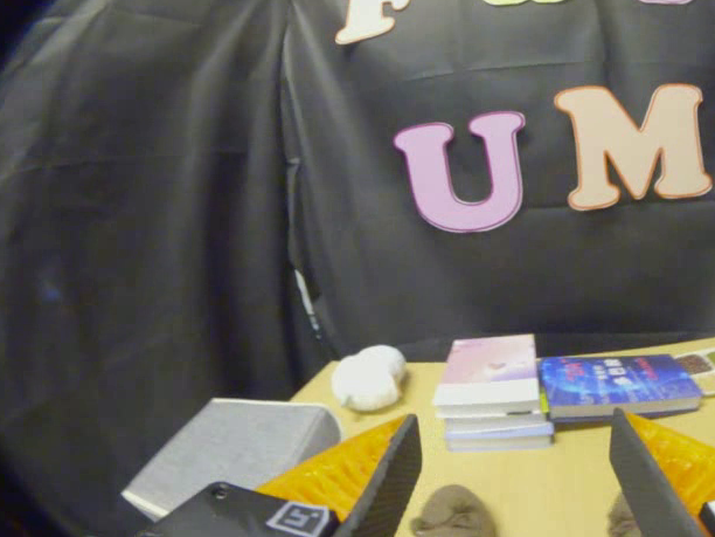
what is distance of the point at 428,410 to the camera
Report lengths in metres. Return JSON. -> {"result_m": 0.622}
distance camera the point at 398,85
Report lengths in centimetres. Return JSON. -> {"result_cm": 87.7}
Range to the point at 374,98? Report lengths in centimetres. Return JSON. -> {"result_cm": 91.6}
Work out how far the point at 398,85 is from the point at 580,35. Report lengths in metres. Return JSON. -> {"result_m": 0.467}
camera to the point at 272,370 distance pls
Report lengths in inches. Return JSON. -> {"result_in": 39.8}
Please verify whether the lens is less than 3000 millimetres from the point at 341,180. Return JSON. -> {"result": true}
